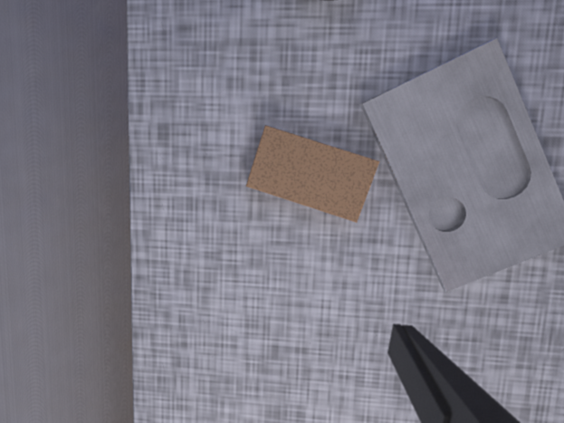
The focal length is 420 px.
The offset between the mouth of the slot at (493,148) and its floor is 0.6 cm.
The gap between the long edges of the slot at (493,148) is 4.8 cm.
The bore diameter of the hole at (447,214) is 3.6 cm.
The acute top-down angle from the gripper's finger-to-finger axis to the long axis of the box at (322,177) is 17°.
